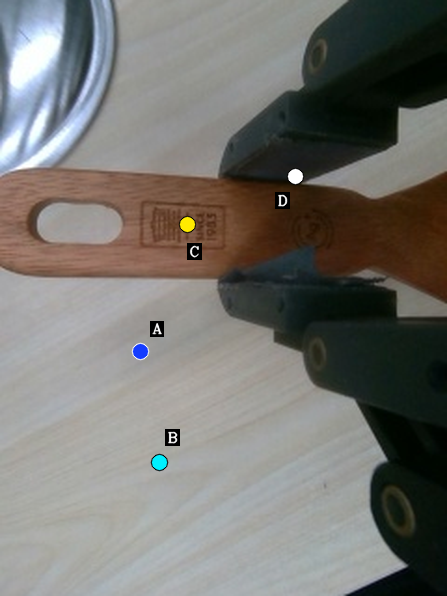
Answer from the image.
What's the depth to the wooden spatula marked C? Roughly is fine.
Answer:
The wooden spatula marked C sits about 4 in away.
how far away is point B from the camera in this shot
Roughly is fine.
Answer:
I'd say 7 in.
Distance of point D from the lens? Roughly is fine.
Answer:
The camera is 4 in from point D.
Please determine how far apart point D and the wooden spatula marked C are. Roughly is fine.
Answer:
Somewhere around 1 in.
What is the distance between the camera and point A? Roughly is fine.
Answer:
It's roughly 7 in from the lens.
